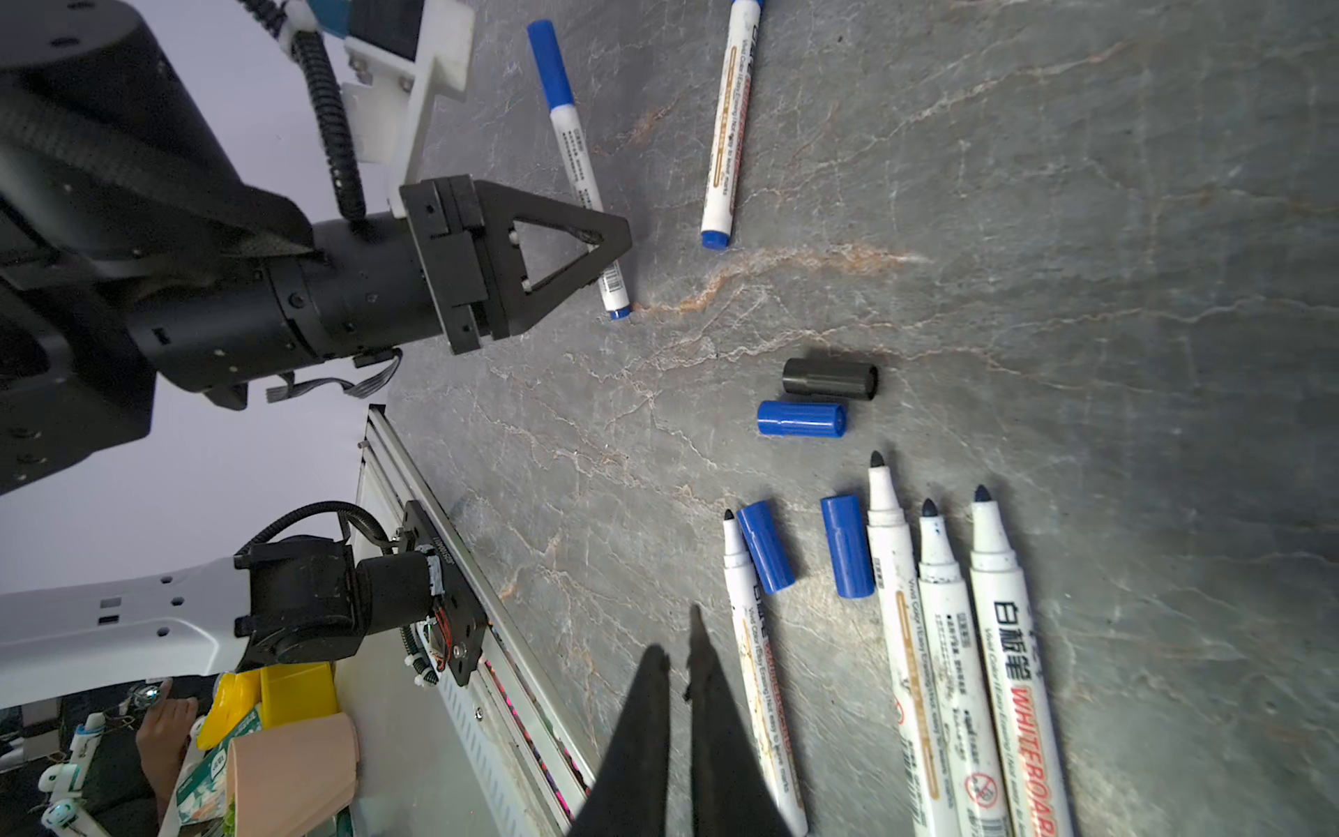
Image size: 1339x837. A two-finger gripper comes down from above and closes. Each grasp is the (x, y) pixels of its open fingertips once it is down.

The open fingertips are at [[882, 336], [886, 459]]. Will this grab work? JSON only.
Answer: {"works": false, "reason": "blocked"}

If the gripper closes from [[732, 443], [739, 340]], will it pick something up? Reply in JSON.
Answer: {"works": false, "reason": "misses"}

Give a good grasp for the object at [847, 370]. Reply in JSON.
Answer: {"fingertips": [[819, 465], [820, 333]]}

